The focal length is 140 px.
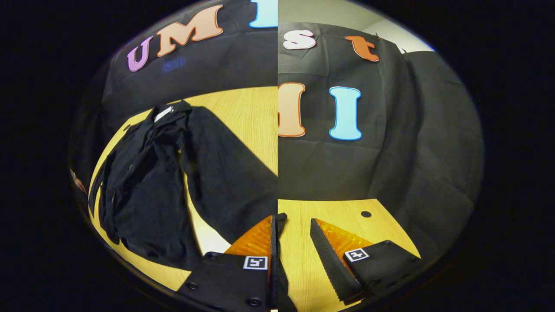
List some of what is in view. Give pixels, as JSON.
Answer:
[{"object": "garment", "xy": [143, 190]}]

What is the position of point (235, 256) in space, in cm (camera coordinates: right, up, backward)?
(-2.2, -5.4, -6.1)

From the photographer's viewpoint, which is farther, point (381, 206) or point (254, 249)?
point (381, 206)

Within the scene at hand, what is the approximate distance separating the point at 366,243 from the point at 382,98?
0.841m

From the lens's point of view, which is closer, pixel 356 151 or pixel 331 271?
pixel 331 271

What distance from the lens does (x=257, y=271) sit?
4.9 centimetres

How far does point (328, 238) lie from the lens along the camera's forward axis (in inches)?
3.44

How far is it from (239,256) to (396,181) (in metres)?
0.940

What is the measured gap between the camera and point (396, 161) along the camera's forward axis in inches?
23.39

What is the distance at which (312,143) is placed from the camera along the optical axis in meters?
0.656

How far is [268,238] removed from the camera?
92 millimetres

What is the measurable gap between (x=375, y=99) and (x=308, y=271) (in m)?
0.886

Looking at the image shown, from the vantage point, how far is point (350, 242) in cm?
7.6

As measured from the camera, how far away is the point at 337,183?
2.220ft

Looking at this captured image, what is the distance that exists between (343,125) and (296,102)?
25.5cm

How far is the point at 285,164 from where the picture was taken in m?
0.705

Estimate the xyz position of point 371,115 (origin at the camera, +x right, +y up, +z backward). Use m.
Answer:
(0.491, 0.317, -0.558)

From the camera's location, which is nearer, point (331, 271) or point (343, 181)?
point (331, 271)
